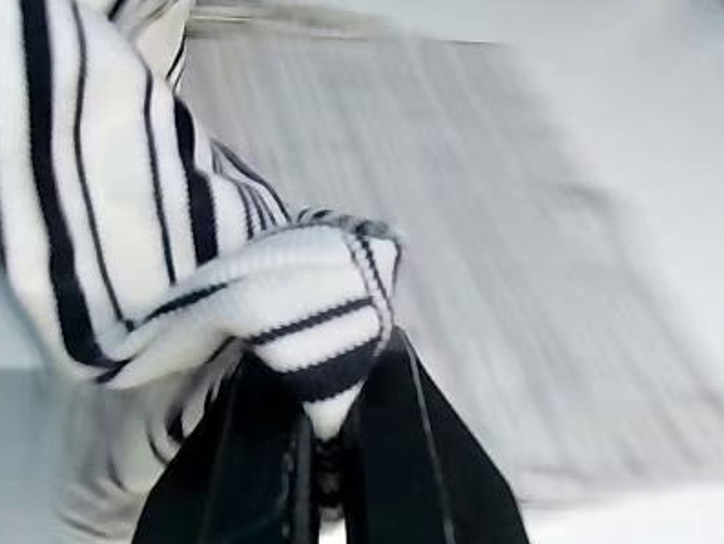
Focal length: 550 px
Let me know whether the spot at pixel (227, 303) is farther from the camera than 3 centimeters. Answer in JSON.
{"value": true}
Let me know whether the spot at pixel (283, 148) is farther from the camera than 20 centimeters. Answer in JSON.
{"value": true}
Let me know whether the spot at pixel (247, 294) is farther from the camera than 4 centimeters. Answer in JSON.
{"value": true}
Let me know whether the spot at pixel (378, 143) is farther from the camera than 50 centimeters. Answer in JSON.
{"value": false}
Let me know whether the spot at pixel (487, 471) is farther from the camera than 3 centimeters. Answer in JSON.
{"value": true}
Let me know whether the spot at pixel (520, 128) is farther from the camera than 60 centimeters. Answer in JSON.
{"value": false}
